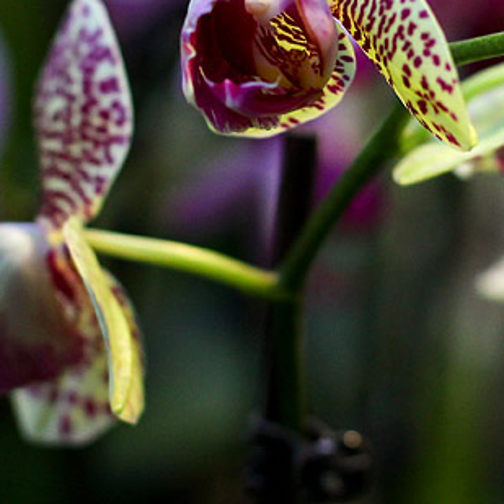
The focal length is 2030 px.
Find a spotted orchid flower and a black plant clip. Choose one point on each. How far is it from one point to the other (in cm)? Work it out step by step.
Spotted orchid flower: at (46, 261), depth ≈ 30.8 cm
Black plant clip: at (309, 462), depth ≈ 30.9 cm
Difference in the image plane ≈ 5.0 cm
Depth difference = 30.9 - 30.8 = 0.1 cm
Total distance = √(difference in the image plane² + depth difference²) = √(5.0² + 0.1²) = 5.0 cm
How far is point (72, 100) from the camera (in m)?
0.31
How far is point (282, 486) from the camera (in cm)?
31.1
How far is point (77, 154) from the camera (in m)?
0.31
